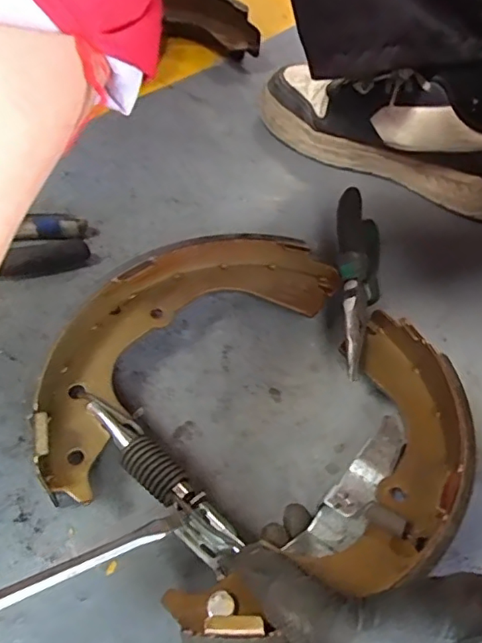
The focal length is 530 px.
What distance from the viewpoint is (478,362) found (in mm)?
406

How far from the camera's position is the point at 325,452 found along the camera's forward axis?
34.5 cm

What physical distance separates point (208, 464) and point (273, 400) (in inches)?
2.56

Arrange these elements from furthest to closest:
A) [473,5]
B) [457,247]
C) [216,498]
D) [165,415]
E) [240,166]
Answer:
[240,166]
[457,247]
[473,5]
[165,415]
[216,498]

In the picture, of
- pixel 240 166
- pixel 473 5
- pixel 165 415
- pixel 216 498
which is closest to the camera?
pixel 216 498

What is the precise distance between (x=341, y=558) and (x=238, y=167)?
15.13 inches

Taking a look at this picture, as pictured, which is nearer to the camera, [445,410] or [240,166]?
[445,410]

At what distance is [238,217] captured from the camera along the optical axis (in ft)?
1.597

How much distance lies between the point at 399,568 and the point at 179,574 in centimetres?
12.0

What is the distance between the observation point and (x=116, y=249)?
0.442m

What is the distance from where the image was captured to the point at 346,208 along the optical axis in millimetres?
444

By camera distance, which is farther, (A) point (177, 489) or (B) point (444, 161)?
(B) point (444, 161)

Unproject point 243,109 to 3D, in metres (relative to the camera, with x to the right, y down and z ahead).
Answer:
(0.002, -0.229, 0.590)

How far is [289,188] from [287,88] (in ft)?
0.323

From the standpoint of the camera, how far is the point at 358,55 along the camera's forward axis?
42.9 centimetres

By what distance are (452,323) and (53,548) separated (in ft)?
1.081

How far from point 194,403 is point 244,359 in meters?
0.051

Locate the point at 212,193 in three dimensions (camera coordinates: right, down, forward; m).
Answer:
(-0.027, -0.119, 0.502)

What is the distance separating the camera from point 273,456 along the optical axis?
342 millimetres

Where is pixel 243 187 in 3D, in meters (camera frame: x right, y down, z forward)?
(0.002, -0.127, 0.514)

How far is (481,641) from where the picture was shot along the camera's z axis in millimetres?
193

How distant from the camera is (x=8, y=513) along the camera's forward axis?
0.307 meters

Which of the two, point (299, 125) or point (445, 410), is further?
point (299, 125)
